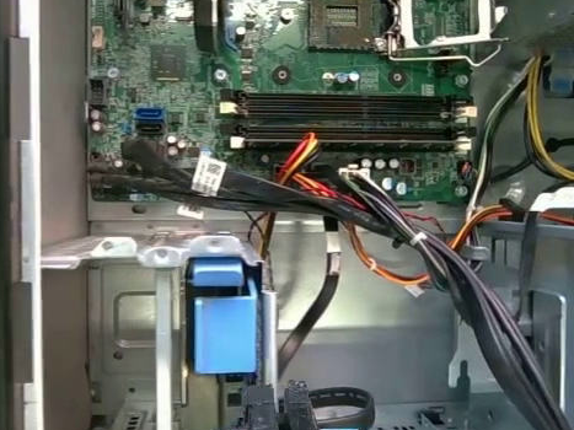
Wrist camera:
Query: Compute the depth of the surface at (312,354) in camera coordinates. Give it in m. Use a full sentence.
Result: The picture puts the surface at (312,354) at a depth of 0.334 metres.
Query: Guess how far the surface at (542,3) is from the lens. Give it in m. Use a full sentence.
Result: In camera coordinates, the surface at (542,3) has a depth of 0.270 metres.
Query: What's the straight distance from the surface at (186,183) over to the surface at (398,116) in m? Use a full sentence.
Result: A string stretched from the surface at (186,183) to the surface at (398,116) would measure 0.149 metres.
